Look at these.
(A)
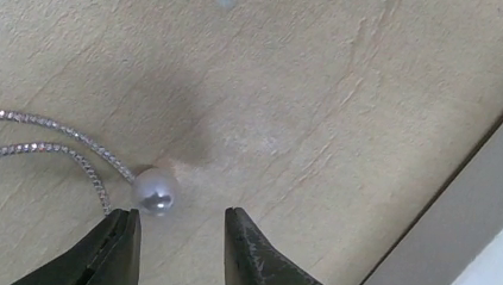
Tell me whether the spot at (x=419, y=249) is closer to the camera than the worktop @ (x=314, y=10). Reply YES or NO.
NO

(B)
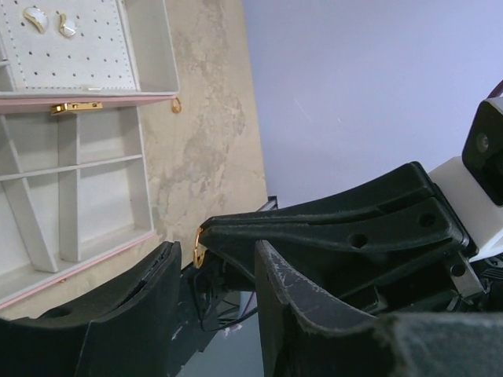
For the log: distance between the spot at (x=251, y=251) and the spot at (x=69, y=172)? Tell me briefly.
Somewhere around 0.184 m.

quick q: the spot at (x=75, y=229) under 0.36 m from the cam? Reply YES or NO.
YES

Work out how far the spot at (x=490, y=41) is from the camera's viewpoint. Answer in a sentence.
The spot at (x=490, y=41) sits about 0.597 m away.

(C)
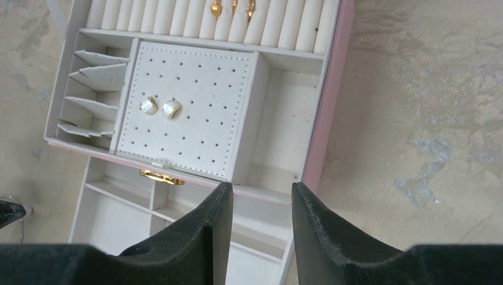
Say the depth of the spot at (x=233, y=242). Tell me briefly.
0.281 m or so.

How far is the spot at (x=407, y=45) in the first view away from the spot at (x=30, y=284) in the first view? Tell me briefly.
0.130 m or so.

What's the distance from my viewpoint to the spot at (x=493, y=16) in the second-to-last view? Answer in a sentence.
It's 0.589 m away.

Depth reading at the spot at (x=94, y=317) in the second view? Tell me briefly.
Approximately 0.064 m.

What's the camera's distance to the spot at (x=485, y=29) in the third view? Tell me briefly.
Maybe 0.257 m.

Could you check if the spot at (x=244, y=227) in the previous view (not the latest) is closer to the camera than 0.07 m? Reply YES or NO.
NO

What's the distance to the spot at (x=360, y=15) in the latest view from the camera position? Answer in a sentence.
It's 0.291 m away.

